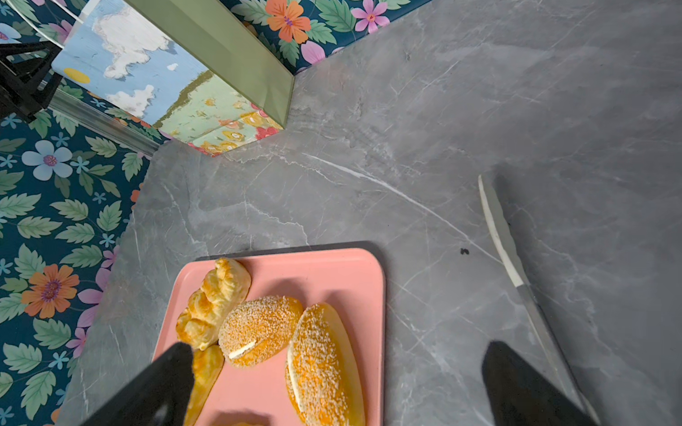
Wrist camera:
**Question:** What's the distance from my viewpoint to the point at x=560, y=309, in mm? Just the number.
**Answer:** 230

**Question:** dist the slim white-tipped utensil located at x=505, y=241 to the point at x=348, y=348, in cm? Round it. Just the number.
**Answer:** 16

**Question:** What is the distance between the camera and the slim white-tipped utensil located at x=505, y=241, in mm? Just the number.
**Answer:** 242

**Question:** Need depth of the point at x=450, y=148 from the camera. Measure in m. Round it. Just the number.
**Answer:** 0.32

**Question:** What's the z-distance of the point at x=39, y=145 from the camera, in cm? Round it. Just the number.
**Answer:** 68

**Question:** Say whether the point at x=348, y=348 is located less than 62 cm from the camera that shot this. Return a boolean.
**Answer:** true

